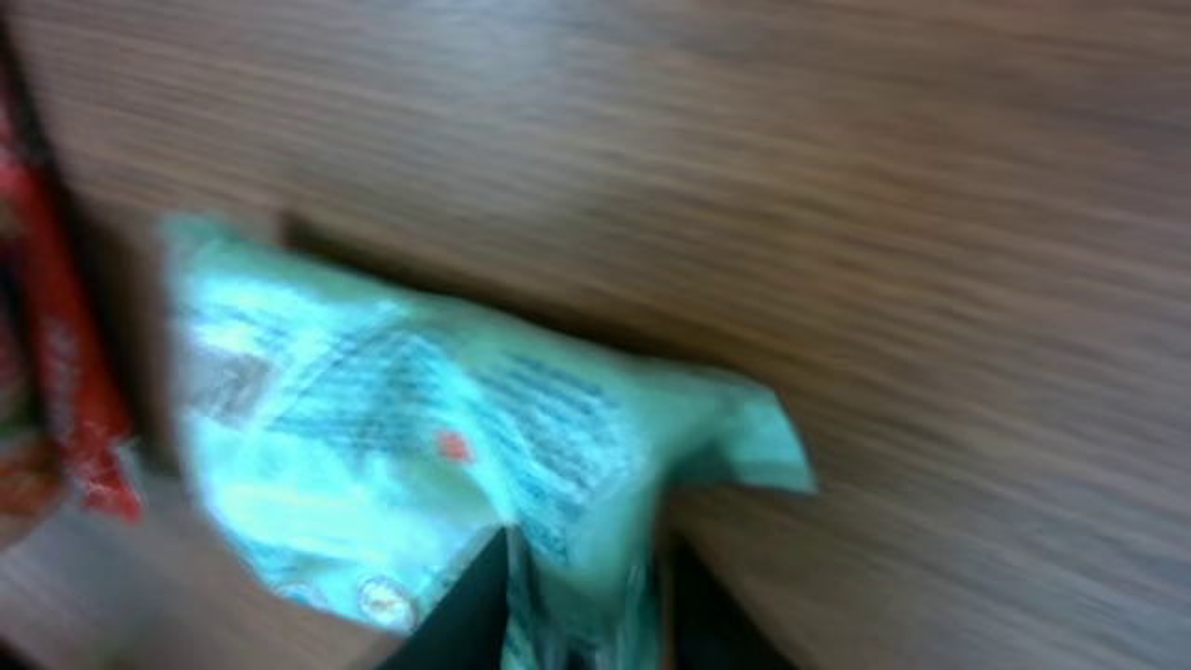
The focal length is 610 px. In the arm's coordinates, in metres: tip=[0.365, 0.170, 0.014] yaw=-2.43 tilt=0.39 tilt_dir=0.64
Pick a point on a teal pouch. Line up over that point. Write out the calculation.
Teal pouch: at (402, 421)
Where the gripper would land: (588, 554)
Offset right in the picture ≈ -0.035 m
Offset up in the picture ≈ 0.014 m
Picture right, in the arm's axes = (cos(yaw), sin(yaw)) = (cos(-2.43), sin(-2.43)) = (-0.757, -0.653)
Picture up, in the arm's axes = (-sin(yaw), cos(yaw)) = (0.653, -0.757)
Move = offset right × picture right + offset up × picture up = -0.035 × (-0.757, -0.653) + 0.014 × (0.653, -0.757) = (0.036, 0.012) m
Target = tip + move = (0.365, 0.170) + (0.036, 0.012) = (0.401, 0.182) m
Distance to move = √(0.036² + 0.012²) = 0.038 m
Lined up before the move (within 0.02 m)? 0.038 ≥ 0.02, so no
